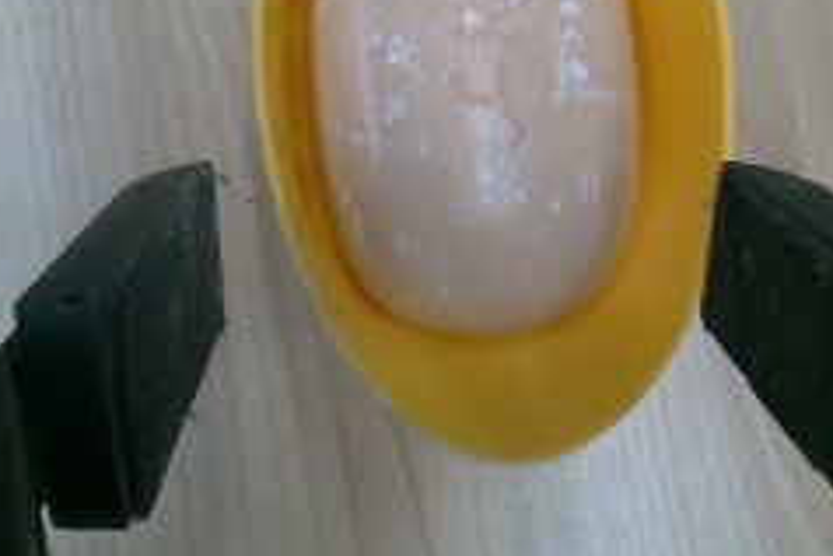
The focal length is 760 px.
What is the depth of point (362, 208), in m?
0.123
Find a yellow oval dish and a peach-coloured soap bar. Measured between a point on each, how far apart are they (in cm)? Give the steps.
Yellow oval dish: at (495, 351), depth ≈ 13.0 cm
Peach-coloured soap bar: at (477, 71), depth ≈ 12.2 cm
Difference across the image ≈ 4.7 cm
Depth difference = 13.0 - 12.2 = 0.8 cm
Straight-line distance = √(difference across the image² + depth difference²) = √(4.7² + 0.8²) = 4.8 cm
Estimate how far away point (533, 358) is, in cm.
12.8
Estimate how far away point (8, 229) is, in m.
0.173
